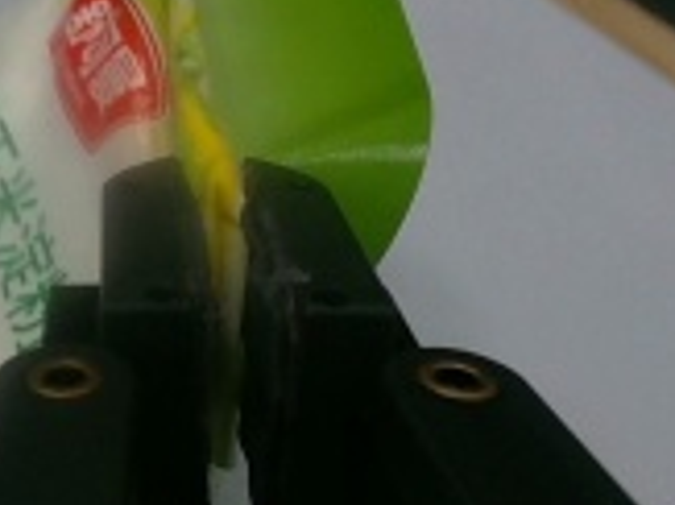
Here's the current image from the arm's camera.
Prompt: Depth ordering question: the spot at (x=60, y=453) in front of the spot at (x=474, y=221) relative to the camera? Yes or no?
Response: Yes

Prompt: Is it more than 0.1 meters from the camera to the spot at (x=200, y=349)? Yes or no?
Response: No

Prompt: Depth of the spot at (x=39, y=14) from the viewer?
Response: Estimated at 0.150 meters.

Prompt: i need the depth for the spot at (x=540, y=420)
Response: Depth: 0.073 meters.

